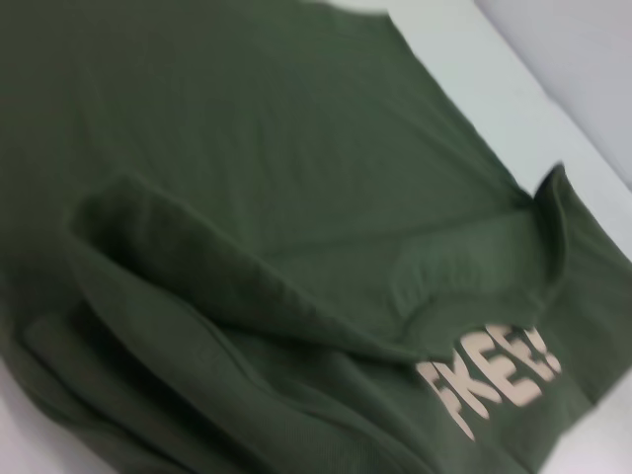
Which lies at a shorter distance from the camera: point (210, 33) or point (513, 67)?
point (210, 33)
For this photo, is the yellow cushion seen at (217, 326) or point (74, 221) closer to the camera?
no yellow cushion in view
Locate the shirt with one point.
(247, 197)
